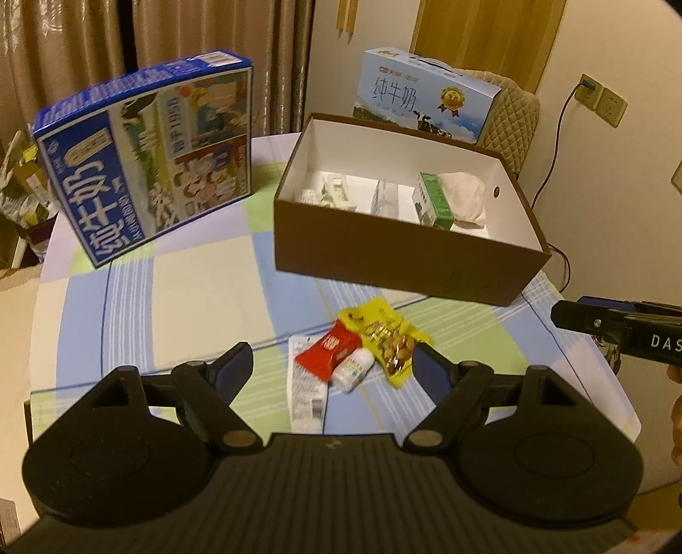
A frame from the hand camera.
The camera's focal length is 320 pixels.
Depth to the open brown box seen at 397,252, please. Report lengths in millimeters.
358 mm
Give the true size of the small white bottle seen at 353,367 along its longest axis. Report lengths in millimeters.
53 mm
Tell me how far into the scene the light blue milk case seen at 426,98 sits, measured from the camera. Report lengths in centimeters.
52.9 cm
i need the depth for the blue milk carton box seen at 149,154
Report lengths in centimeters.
32.3 cm
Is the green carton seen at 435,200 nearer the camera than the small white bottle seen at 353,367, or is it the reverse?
the small white bottle
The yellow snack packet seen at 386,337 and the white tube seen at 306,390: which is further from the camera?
the yellow snack packet
